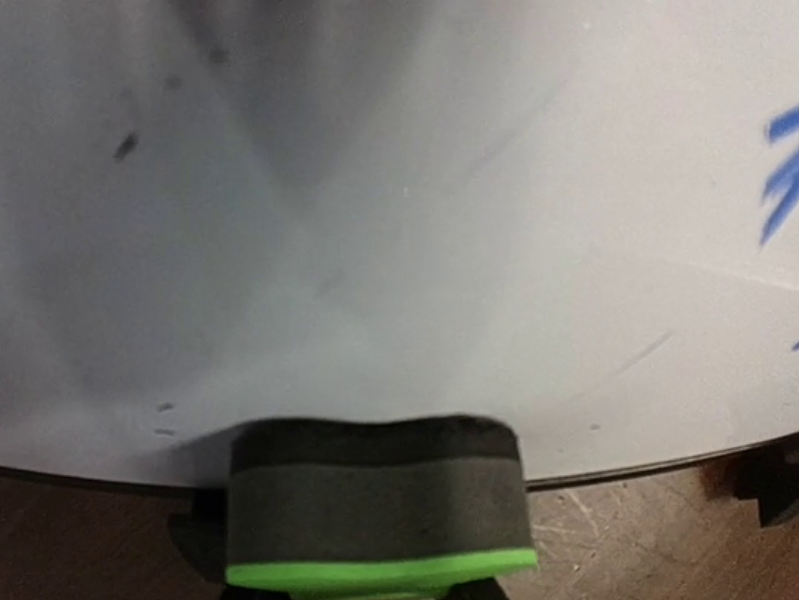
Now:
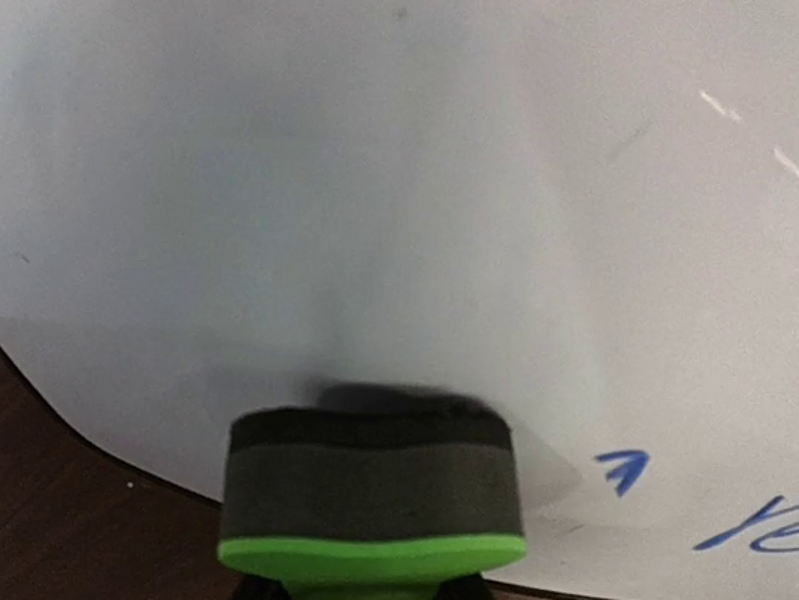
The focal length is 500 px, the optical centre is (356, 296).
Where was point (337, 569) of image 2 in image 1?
on the gripper
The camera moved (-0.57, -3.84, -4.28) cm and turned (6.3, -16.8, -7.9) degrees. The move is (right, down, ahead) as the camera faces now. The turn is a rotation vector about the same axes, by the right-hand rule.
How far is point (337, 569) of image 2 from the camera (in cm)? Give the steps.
Same point in image 1: it moves with the camera, so can't triangulate
Depth by eye ~ 6.3 cm
